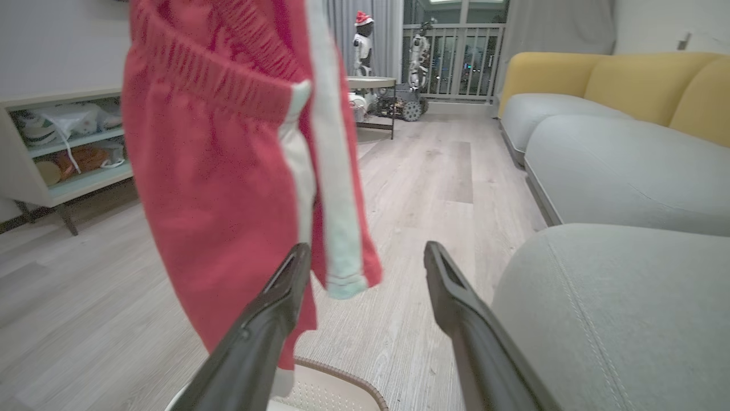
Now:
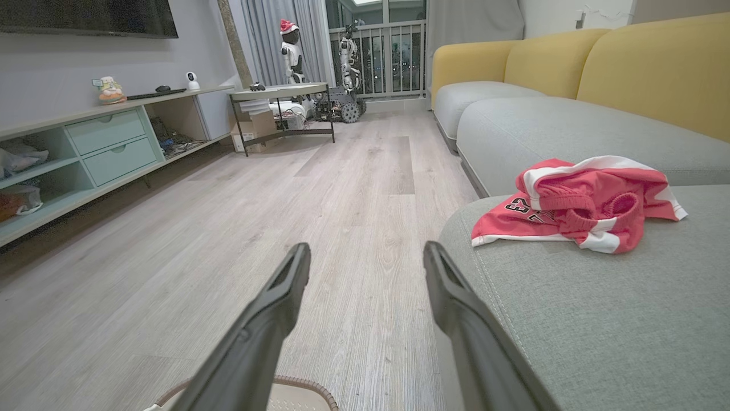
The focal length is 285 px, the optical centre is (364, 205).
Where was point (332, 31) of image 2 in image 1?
[405, 26]
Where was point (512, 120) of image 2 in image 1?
[600, 142]
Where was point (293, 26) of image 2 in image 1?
[368, 19]
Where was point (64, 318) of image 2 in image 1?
[134, 266]
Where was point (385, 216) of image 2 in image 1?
[440, 223]
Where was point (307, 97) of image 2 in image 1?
[370, 91]
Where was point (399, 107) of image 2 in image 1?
[462, 111]
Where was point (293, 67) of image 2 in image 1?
[362, 60]
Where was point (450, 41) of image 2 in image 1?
[529, 49]
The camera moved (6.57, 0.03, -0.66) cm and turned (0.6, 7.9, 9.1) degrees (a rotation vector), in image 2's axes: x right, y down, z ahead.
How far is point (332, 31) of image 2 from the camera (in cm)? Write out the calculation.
In image 1: (405, 26)
Lens distortion: small
With the camera's turn undone = (405, 26) rotated by (-0.6, -7.9, -9.1) degrees = (337, 30)
Parallax in x = 337 − 332 = 5 px, too small to triangulate
Depth ≈ 344.8 cm
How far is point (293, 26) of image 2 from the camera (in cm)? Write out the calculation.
In image 1: (368, 19)
Lens distortion: small
With the camera's turn undone = (368, 19) rotated by (-0.6, -7.9, -9.1) degrees = (299, 25)
Parallax in x = 299 − 293 = 6 px, too small to triangulate
Depth ≈ 293.9 cm
